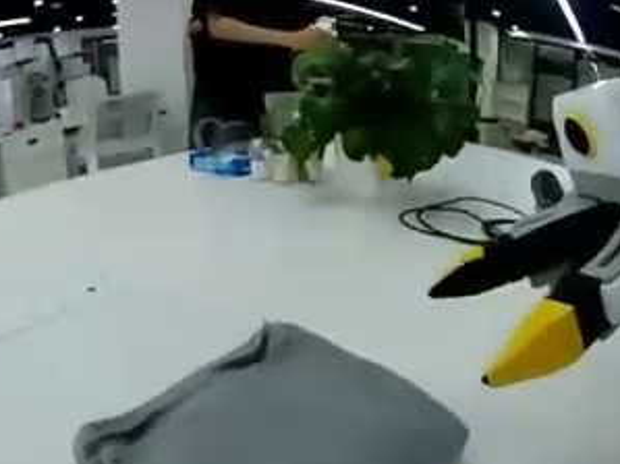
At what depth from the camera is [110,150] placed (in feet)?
8.529

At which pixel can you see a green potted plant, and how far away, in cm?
[386,98], 69.2 cm

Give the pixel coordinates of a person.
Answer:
(249,5)

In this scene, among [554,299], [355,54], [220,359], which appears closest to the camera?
[554,299]

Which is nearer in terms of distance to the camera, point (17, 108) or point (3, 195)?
point (3, 195)

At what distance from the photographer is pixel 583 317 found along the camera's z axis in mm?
162

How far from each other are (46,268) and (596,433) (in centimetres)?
62.2

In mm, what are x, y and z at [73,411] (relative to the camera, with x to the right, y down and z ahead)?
(-171, 126, 266)

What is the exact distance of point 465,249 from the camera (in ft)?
2.013

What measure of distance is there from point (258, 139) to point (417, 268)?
0.483 metres

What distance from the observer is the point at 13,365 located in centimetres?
30.5

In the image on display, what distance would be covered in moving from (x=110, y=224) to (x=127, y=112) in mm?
2392

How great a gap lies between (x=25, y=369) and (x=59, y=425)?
3.37 inches

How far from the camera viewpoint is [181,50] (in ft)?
9.909

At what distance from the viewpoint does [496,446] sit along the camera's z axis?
0.866 feet

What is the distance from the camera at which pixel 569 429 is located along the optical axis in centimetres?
27.7

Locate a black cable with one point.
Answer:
(461, 220)

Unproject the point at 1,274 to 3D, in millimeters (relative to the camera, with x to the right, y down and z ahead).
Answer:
(-398, 41, 468)

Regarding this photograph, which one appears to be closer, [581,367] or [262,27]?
[581,367]

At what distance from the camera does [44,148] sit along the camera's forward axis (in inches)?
90.14
